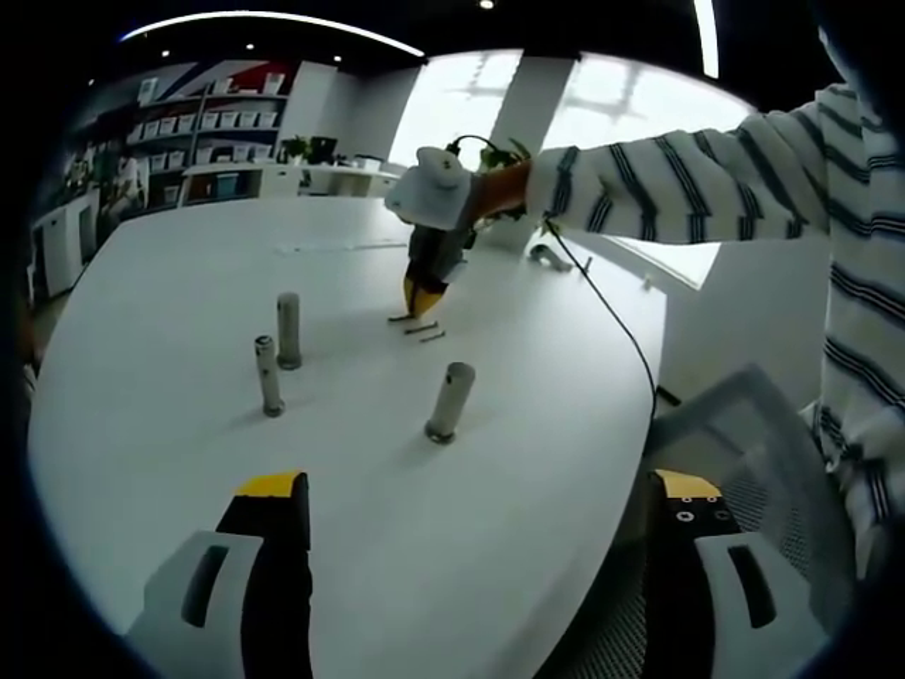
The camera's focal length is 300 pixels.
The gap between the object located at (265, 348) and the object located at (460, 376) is 11.1 cm.
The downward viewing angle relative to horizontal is 31°.
